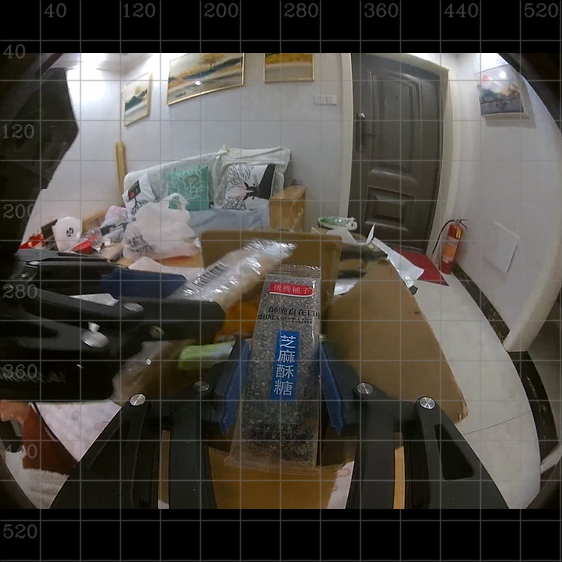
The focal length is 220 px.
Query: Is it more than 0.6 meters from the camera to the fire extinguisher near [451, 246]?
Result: yep
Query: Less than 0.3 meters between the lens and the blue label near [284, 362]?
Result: yep
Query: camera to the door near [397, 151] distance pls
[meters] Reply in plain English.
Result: Somewhere near 1.43 meters.
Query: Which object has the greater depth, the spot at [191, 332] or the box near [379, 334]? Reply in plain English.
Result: I'd go with the box near [379, 334].
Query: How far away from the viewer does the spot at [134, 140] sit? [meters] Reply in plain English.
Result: 1.48 meters from the camera.
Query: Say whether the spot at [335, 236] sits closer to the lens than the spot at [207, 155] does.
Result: yep
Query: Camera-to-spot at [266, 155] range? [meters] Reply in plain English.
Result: Close to 1.42 meters.
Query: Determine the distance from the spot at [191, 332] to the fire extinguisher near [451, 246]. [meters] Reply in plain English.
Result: ~2.02 meters
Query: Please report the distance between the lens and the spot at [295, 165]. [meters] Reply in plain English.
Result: I'd say 1.52 meters.
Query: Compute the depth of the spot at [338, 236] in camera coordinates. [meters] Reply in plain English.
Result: Its depth is about 0.18 meters.
